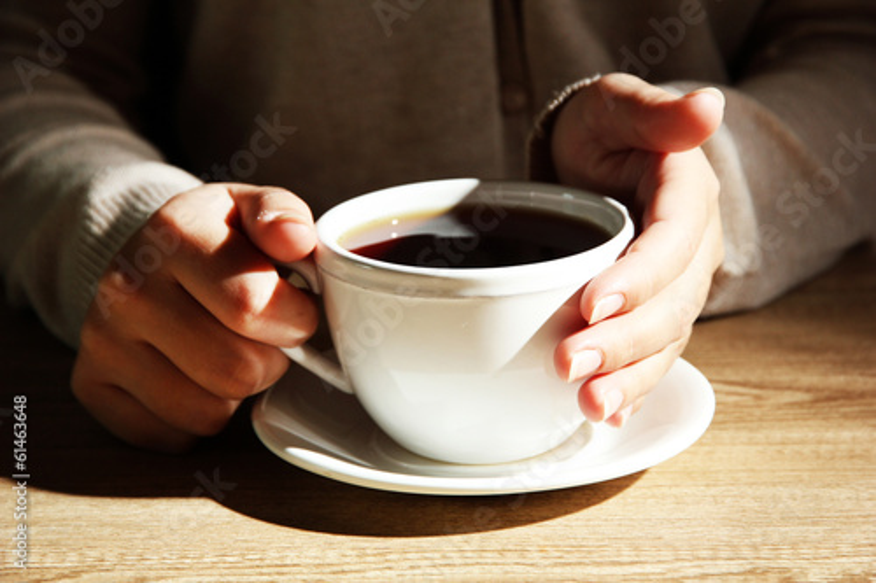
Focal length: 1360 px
Q1. From where the camera stands, is the white ceramic cup or the spot at pixel <34, 165> closer?
A1. the white ceramic cup

Q2. Need depth of the white saucer from the camera.
A2. 18.4 inches

Q3. Report the point-to-point distance between the spot at pixel <34, 165> and the white saucer located at <393, 468>.
A3. 9.8 inches

Q4. What's the z-distance of the spot at pixel <207, 445> from the camera?
A4. 19.9 inches

Q5. Work out how far the spot at pixel <405, 240> is from the camera's viewpoint.
A5. 19.5 inches

